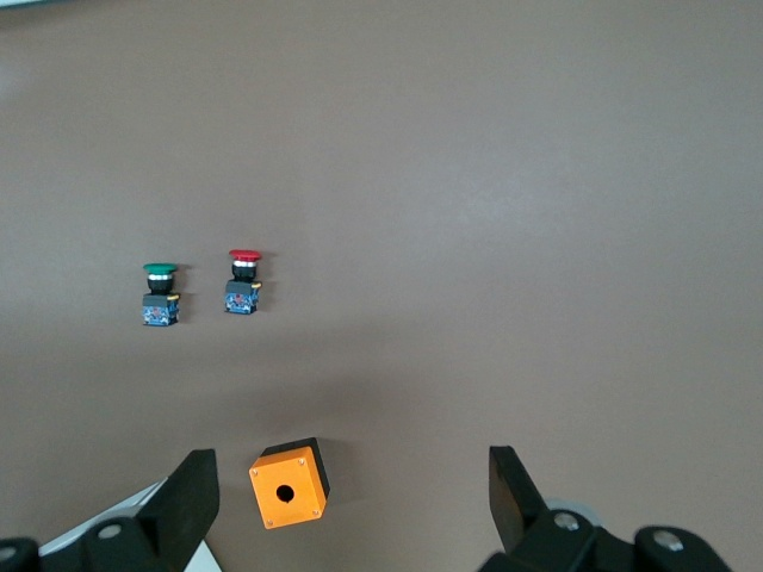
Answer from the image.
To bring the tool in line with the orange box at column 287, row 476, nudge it left.
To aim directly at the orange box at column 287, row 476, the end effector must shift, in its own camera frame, down.
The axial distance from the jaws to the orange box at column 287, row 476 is 36 centimetres.
